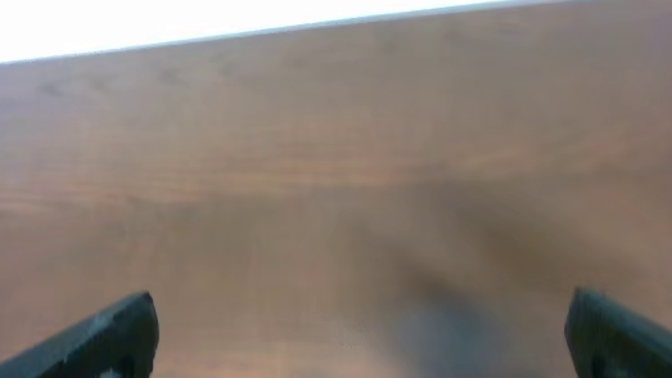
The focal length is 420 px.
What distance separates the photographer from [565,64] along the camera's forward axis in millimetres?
483

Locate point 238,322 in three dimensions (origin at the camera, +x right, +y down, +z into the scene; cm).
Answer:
(-7.9, 10.8, 34.8)

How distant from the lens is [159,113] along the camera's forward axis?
21.94 inches

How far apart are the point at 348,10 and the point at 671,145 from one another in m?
0.45

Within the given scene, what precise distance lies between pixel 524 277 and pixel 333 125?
0.861 feet

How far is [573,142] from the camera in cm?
40.7

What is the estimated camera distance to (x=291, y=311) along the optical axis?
0.35 meters

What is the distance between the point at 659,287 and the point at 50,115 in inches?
28.83

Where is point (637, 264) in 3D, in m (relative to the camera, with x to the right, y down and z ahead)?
(0.240, 0.060, 0.318)

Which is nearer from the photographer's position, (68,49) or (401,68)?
(401,68)

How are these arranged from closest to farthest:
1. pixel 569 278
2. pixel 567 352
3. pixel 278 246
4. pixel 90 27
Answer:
1. pixel 567 352
2. pixel 569 278
3. pixel 278 246
4. pixel 90 27

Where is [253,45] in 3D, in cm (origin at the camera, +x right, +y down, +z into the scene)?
(-12.3, -21.7, 62.9)

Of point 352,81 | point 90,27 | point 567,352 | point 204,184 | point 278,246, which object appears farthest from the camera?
point 90,27

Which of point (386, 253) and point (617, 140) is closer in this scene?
point (386, 253)

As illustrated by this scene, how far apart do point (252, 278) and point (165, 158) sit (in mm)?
210

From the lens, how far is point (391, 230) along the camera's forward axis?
37.9 cm

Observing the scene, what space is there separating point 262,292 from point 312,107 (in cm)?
24.2

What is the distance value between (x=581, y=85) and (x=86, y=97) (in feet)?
2.17

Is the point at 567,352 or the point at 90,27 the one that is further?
the point at 90,27

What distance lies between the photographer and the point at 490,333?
1.007ft

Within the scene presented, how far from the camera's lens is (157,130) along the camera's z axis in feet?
1.75

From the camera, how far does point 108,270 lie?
1.332 ft

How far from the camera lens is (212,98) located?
55.9 cm
